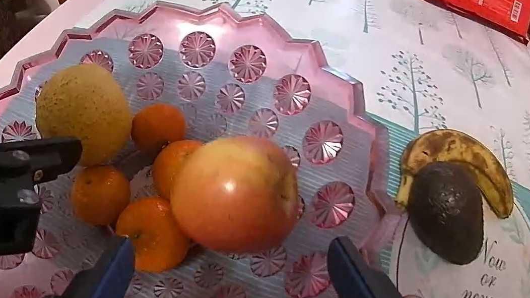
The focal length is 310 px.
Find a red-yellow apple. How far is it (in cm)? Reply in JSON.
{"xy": [235, 193], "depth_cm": 13.8}
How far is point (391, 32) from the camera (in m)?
0.336
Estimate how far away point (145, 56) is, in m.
0.237
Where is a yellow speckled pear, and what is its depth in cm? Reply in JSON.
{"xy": [83, 118], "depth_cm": 15.9}
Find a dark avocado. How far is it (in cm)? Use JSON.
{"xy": [446, 214], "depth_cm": 16.6}
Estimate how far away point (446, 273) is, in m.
0.185
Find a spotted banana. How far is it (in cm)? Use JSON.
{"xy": [456, 148], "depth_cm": 21.1}
